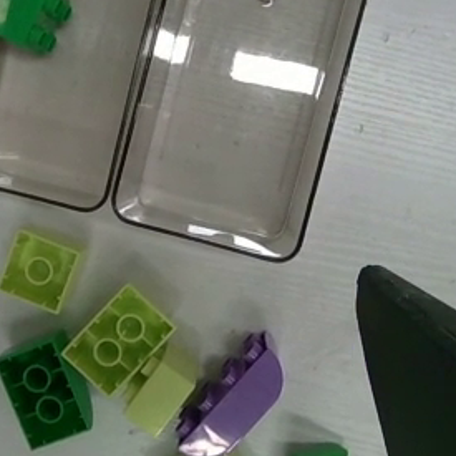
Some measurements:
> Starting your eye at the small dark green plastic brick located at (47, 392) in the image and moving it to the purple curved brick located at (228, 408), does your gaze move right or left?
right
> If the robot exchanged the positions of the purple curved brick located at (228, 408) and the small dark green plastic brick located at (47, 392), would the purple curved brick located at (228, 408) appear on the right or left of the small dark green plastic brick located at (47, 392)?
left
